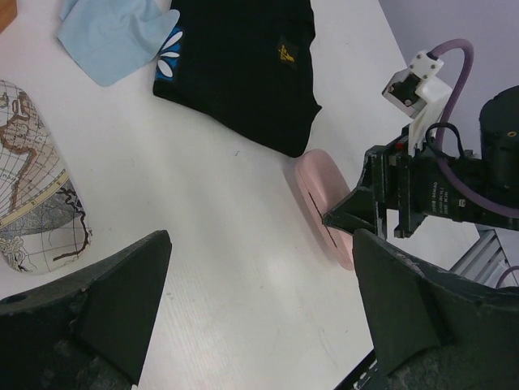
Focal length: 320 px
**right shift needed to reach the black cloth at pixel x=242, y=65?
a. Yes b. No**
b

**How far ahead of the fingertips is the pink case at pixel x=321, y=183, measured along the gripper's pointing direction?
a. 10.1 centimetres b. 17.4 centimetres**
b

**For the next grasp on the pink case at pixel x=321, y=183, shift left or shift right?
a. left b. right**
b

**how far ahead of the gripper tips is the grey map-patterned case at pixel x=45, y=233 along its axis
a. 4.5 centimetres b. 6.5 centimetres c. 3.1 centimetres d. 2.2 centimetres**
a

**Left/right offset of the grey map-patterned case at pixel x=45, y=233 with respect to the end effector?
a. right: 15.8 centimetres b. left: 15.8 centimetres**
b

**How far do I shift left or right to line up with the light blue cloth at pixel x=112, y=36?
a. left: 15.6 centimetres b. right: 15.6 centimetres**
a

